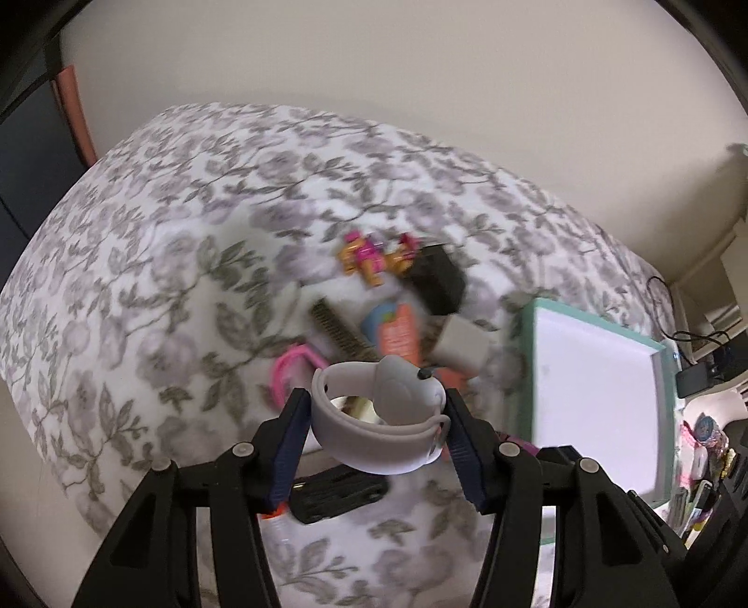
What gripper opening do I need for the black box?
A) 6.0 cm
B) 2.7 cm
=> A
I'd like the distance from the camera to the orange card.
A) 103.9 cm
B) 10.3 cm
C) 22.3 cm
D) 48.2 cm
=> C
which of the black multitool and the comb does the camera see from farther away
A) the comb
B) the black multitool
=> A
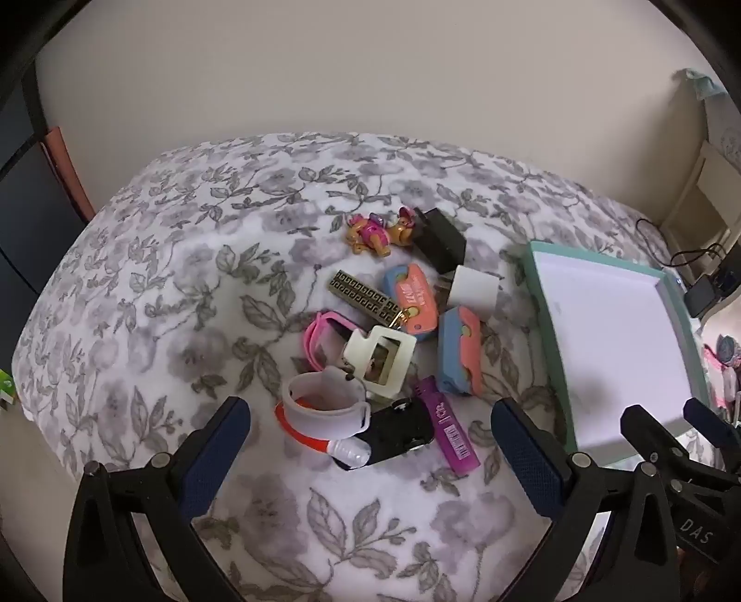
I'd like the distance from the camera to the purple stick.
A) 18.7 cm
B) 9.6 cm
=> A
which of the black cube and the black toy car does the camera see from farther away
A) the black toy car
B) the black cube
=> B
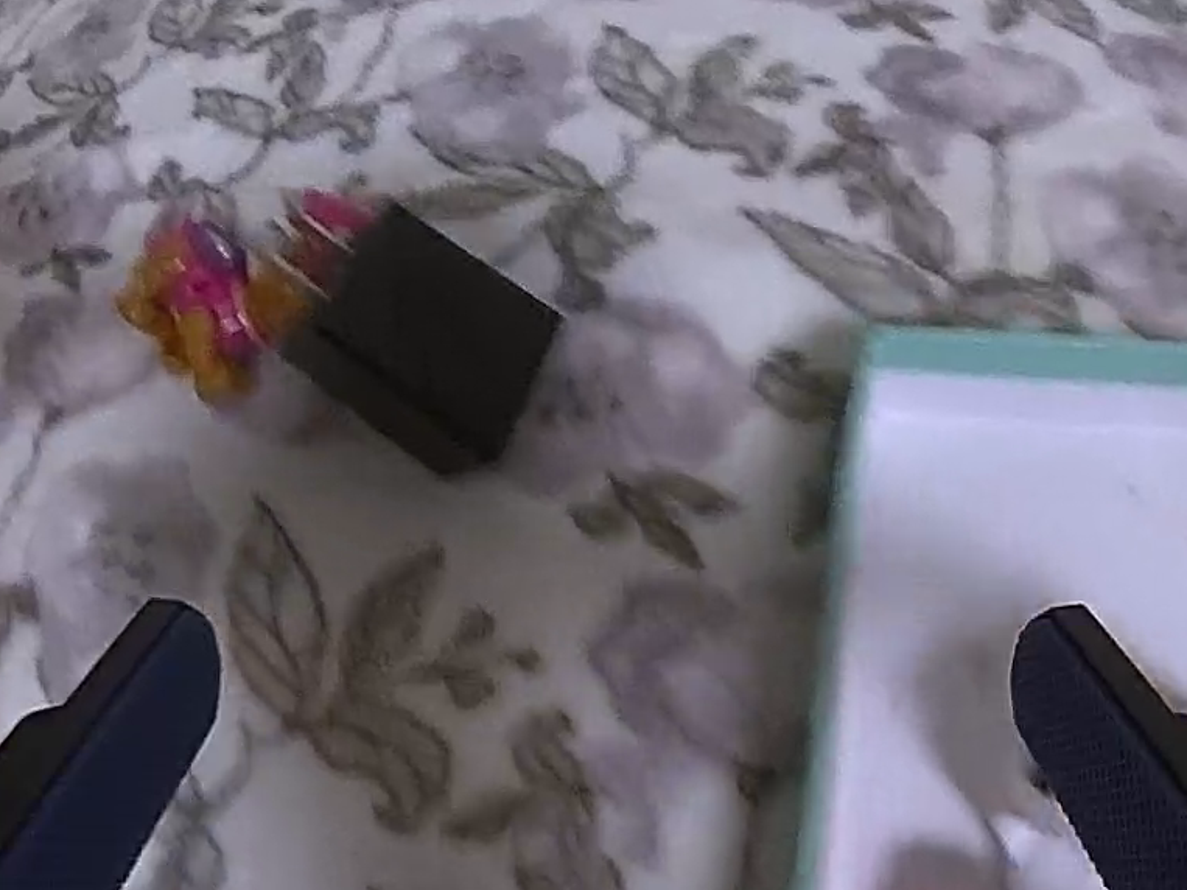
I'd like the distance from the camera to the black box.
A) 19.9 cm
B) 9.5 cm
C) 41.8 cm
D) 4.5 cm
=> A
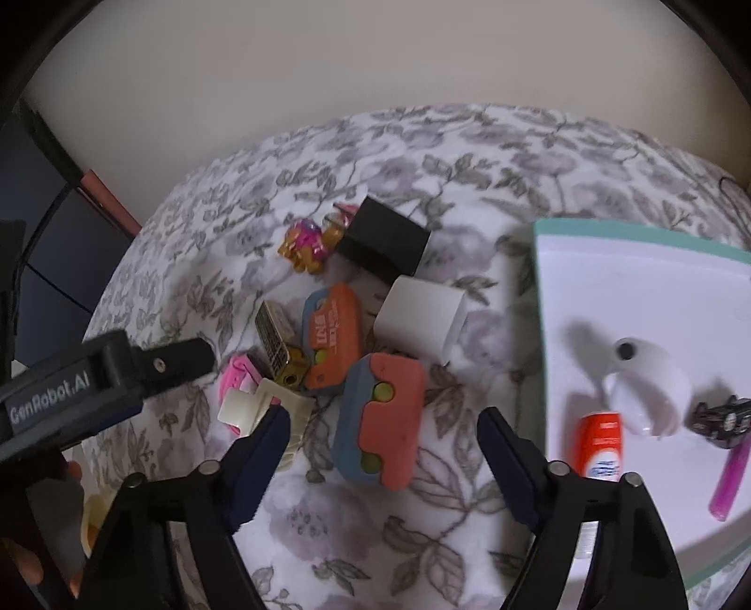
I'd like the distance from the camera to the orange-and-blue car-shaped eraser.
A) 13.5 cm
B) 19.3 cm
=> A
